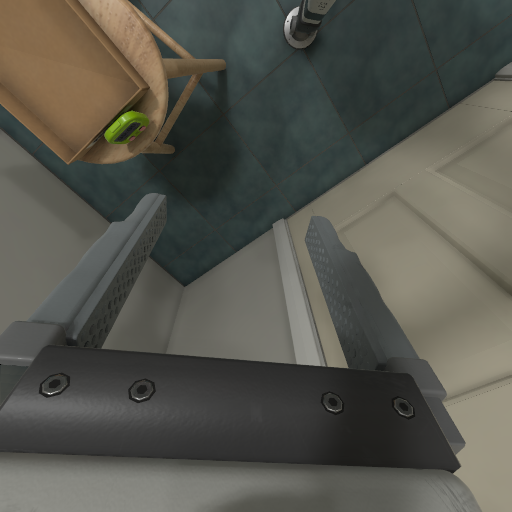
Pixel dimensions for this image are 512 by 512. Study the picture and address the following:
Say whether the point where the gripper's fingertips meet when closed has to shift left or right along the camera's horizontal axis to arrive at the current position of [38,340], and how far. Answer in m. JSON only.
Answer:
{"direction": "left", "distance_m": 0.041}

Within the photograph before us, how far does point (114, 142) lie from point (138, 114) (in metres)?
0.064

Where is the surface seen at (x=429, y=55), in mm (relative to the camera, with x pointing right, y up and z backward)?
(522, 603, -873)

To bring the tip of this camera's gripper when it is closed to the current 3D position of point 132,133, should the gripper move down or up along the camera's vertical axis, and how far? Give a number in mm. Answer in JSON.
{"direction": "up", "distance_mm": 197}

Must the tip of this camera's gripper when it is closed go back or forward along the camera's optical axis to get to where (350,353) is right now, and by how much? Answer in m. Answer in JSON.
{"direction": "back", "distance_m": 0.067}

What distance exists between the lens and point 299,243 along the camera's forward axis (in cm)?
96.5

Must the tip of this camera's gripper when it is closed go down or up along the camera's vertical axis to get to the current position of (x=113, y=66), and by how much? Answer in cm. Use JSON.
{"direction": "up", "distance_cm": 29.9}

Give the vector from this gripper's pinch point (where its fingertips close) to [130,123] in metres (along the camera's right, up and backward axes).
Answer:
(-0.198, 0.198, -0.314)

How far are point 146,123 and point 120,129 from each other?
2.34 inches

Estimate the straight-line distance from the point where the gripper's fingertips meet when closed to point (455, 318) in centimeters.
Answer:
49.5

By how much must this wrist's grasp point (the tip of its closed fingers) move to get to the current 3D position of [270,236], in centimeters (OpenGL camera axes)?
(6.6, 5.5, -96.4)

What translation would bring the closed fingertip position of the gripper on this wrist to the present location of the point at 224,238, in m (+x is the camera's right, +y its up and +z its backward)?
(-0.119, 0.050, -1.024)

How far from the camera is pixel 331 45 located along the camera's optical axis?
0.852 metres

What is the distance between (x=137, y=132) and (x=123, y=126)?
0.056 m

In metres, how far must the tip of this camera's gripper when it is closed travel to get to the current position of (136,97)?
0.447

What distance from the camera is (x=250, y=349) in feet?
2.474

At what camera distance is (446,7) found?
81.3 centimetres

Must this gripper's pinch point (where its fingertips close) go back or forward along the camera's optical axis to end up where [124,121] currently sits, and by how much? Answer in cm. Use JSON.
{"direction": "forward", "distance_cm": 30.6}

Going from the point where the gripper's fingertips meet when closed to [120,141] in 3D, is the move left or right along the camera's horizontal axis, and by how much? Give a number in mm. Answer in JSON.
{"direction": "left", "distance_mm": 232}

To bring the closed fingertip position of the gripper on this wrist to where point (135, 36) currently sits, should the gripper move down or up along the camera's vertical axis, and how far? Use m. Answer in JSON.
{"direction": "up", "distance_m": 0.336}
